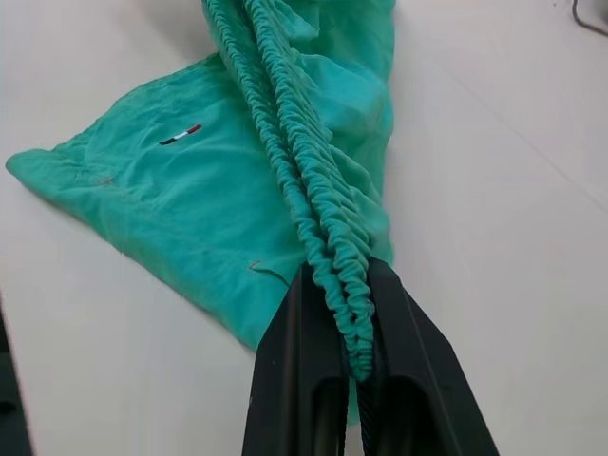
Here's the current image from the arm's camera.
Which of the surface at (x=158, y=311) and the surface at (x=316, y=205) is at the front, depth-wise? Answer: The surface at (x=316, y=205).
Which of the surface at (x=142, y=396) and the surface at (x=90, y=281) is at the front, depth-wise? Answer: The surface at (x=142, y=396).
Which of the surface at (x=255, y=378) and the surface at (x=45, y=194) is at the front, depth-wise? Answer: The surface at (x=255, y=378).
Quick one: depth of the surface at (x=225, y=321)? Answer: Approx. 17.8cm.
How far is the surface at (x=142, y=396) to the surface at (x=255, y=378)? Answer: Approx. 13.3cm.
The surface at (x=90, y=281) and the surface at (x=45, y=194): distance? Answer: Approx. 5.6cm.
